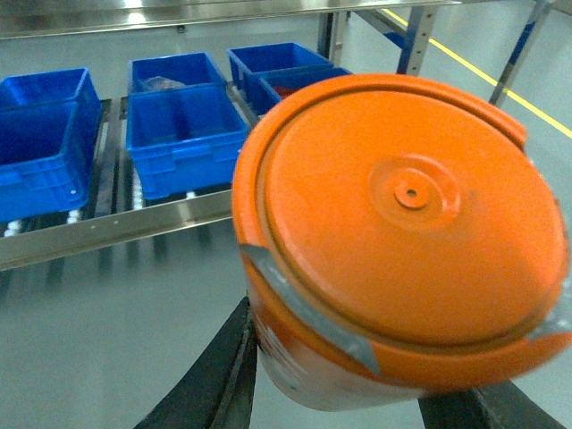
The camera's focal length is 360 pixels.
between the spot at (x=19, y=214) and the orange cap at (x=402, y=223) which is further from camera Between the spot at (x=19, y=214) and the orange cap at (x=402, y=223), the greater distance from the camera belongs to the spot at (x=19, y=214).
Between the spot at (x=384, y=180) and the spot at (x=256, y=63), which is at greater depth? Of the spot at (x=384, y=180) and the spot at (x=256, y=63), the camera is farther from the spot at (x=256, y=63).
From this vantage point, how far off is the spot at (x=87, y=146) in millimeters? The spot at (x=87, y=146) has a depth from the camera of 1153 millimetres.
Which object lies further away from the lens, the spot at (x=131, y=87) or the spot at (x=285, y=390)? Of the pair the spot at (x=131, y=87) and the spot at (x=285, y=390), the one farther out is the spot at (x=131, y=87).
The spot at (x=298, y=102) — depth in millimeters? The estimated depth of the spot at (x=298, y=102) from the camera is 66 millimetres.
